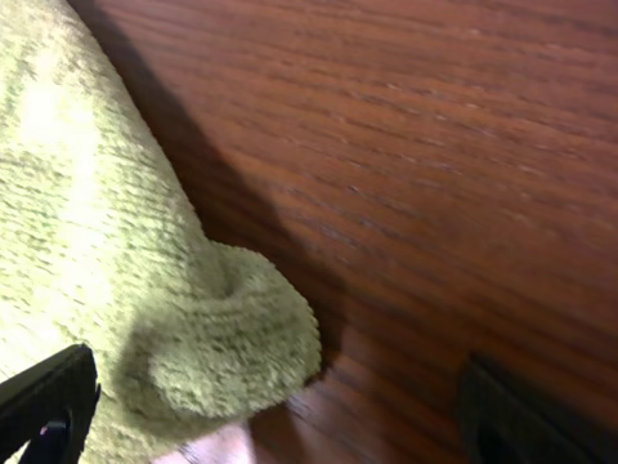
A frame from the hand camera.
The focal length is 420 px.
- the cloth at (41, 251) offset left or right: Left 80 mm.
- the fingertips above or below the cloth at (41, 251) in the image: Below.
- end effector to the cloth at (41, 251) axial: 54 mm.
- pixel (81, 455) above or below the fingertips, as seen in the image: Below.
